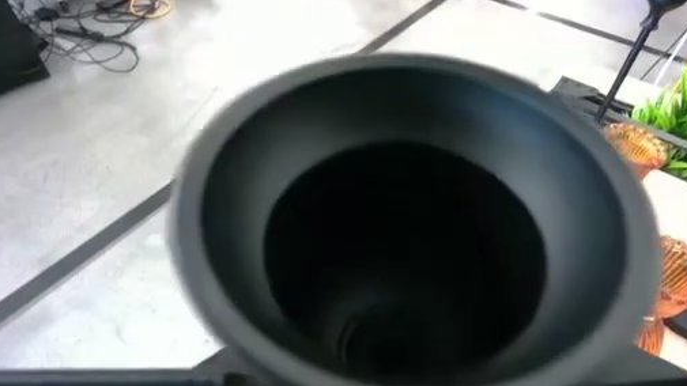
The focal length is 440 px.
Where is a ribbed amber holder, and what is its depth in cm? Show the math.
Location: (642, 150)
Edge pixels: (620, 123), (657, 169)
Span in pixels = sqrt((657 - 620)**2 + (169 - 123)**2) = 59 px
Physical span ~ 3.4 cm
Distance = focal length * physical span / span in pixels = 440 * 3.4 / 59 = 25.4 cm
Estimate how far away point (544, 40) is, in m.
2.358
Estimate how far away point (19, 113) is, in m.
1.855
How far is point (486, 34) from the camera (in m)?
2.372
